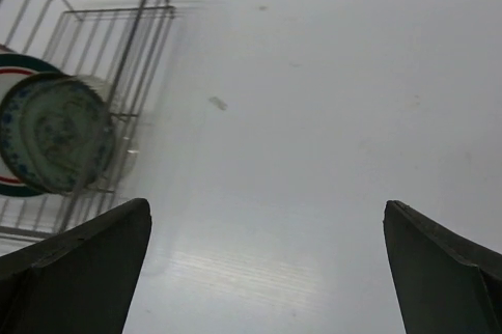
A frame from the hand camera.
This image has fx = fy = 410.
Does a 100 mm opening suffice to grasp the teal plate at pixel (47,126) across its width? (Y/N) N
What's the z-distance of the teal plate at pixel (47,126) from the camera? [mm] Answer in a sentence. From where the picture was taken, the teal plate at pixel (47,126) is about 493 mm away.
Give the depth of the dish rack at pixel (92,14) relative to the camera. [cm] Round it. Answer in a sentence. The dish rack at pixel (92,14) appears at a camera distance of 68 cm.
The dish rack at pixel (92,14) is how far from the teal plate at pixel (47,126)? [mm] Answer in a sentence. In the real scene, the teal plate at pixel (47,126) and the dish rack at pixel (92,14) are separated by 281 mm, point to point.
